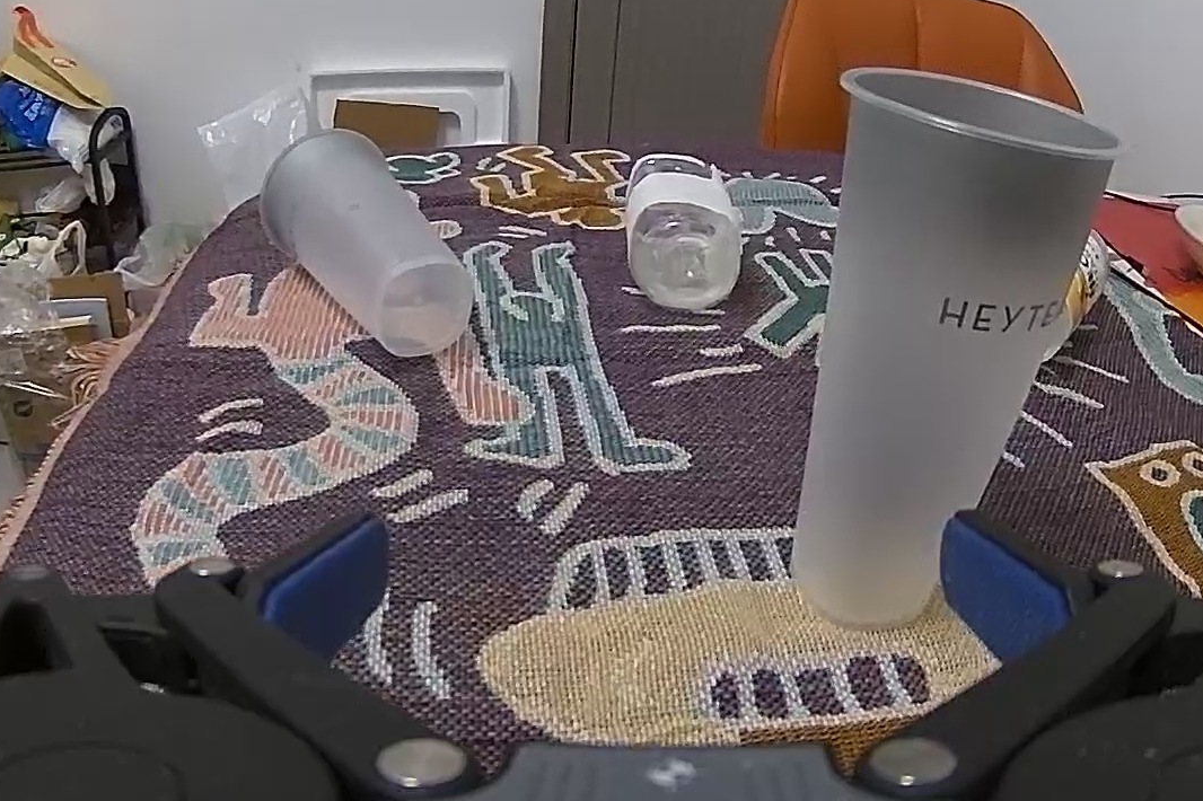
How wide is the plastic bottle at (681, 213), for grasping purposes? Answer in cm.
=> 6.2
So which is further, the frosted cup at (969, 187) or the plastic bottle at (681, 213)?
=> plastic bottle
